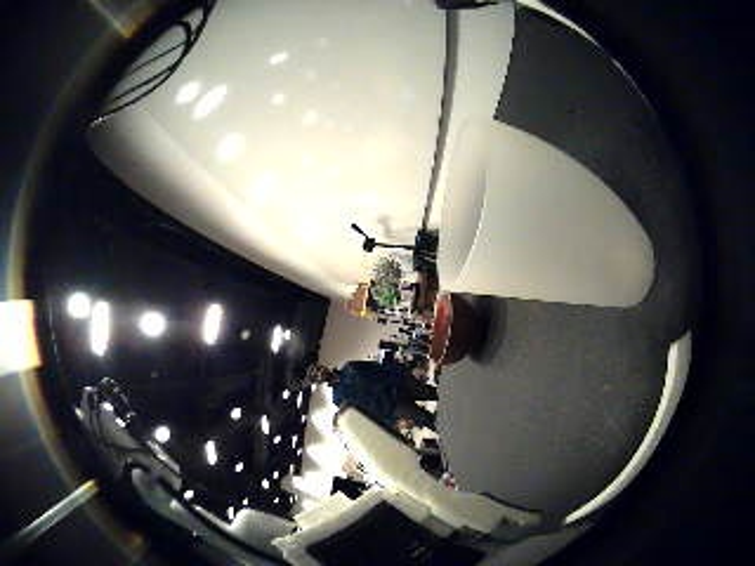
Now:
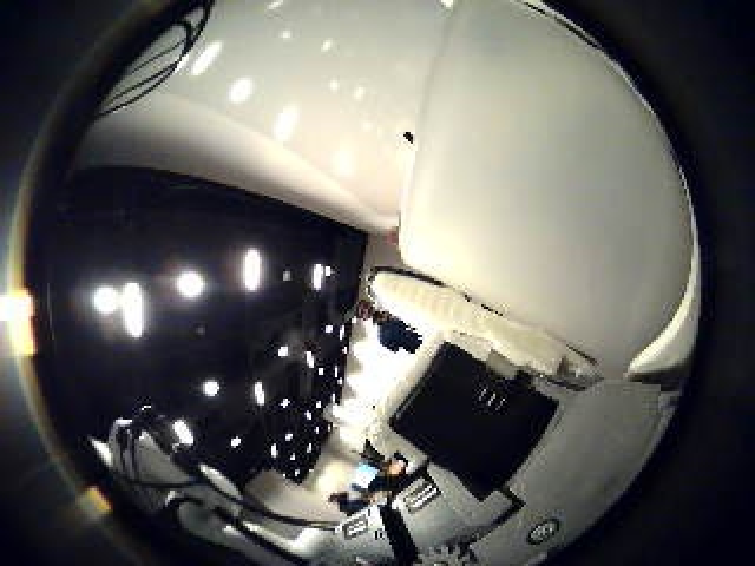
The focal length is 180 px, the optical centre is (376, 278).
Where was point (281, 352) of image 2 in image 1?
[235, 414]
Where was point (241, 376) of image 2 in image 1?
[192, 433]
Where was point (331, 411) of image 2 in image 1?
[291, 482]
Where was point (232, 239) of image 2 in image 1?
[196, 287]
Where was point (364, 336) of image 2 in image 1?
[324, 402]
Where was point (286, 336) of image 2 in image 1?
[241, 397]
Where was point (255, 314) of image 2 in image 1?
[211, 370]
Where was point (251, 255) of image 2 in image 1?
[213, 308]
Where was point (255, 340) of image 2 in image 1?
[209, 398]
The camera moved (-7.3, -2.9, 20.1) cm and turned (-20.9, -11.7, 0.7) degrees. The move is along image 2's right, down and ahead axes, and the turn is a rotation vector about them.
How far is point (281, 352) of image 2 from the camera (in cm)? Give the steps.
Match in image 1: (235, 414)
Lens distortion: too large to triangulate
Depth: about 379.7 cm
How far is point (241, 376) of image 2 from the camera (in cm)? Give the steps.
Match in image 1: (192, 433)
Lens distortion: too large to triangulate
Depth: about 275.4 cm
